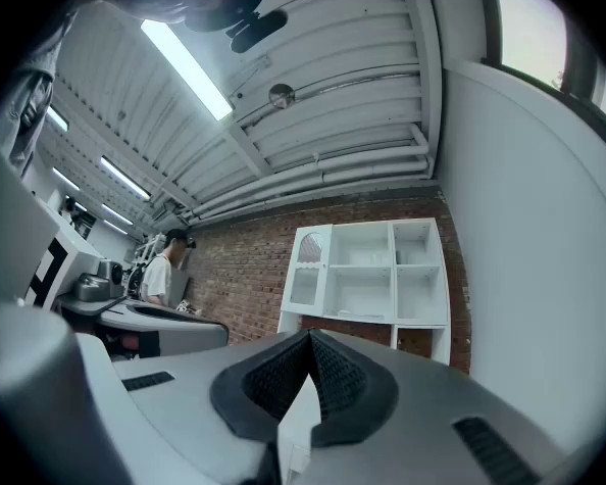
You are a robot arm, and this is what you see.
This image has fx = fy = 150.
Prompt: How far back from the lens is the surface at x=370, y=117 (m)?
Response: around 1.180 metres

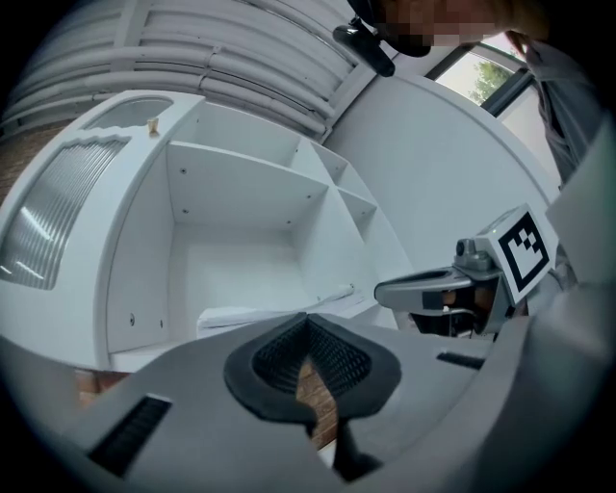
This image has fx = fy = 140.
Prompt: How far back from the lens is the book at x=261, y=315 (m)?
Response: around 0.149 metres

